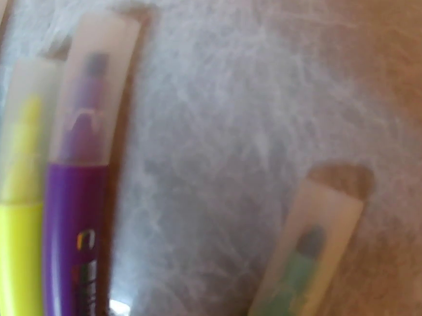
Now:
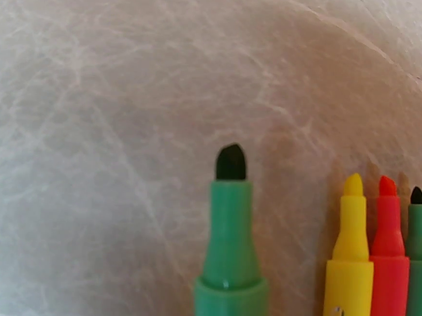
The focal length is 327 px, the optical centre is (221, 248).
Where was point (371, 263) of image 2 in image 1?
out of view
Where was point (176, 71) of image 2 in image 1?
out of view
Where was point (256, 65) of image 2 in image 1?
out of view
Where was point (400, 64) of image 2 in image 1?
out of view
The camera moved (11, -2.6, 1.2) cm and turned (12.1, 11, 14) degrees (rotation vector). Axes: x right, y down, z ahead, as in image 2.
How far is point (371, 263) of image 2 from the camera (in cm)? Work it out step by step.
Match in image 1: out of view, so can't triangulate
Estimated depth ~ 8.7 cm
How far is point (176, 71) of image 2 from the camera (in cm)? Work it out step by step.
Match in image 1: out of view, so can't triangulate
Estimated depth ~ 8.7 cm
